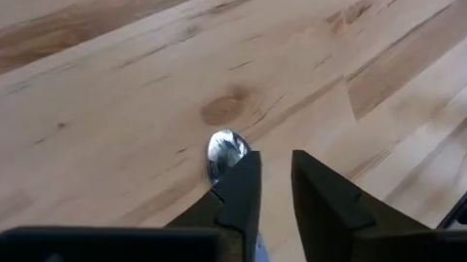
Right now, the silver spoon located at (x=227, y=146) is 8.4 cm from the gripper tips.
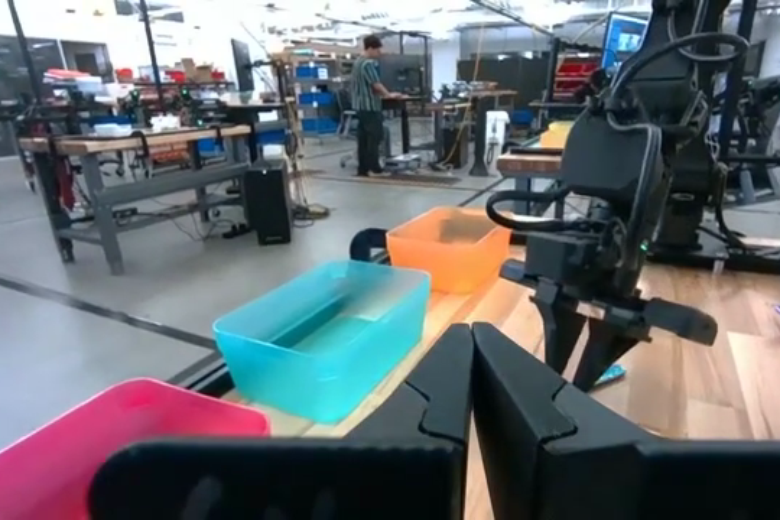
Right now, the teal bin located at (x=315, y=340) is 40.1 cm from the gripper tips.
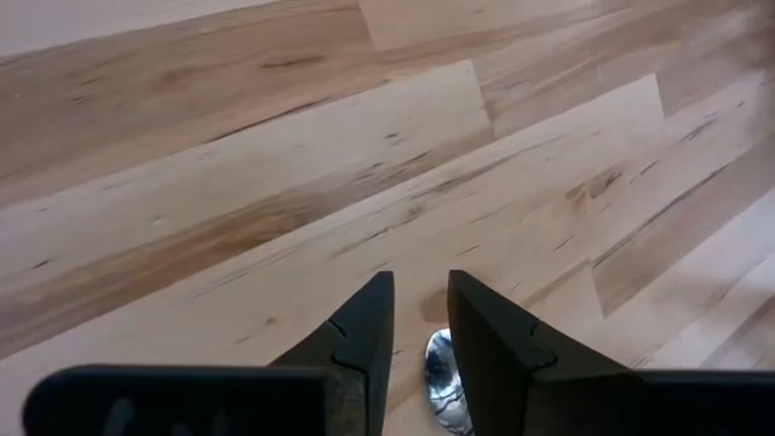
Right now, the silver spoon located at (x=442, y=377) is 10.1 cm from the gripper tips.
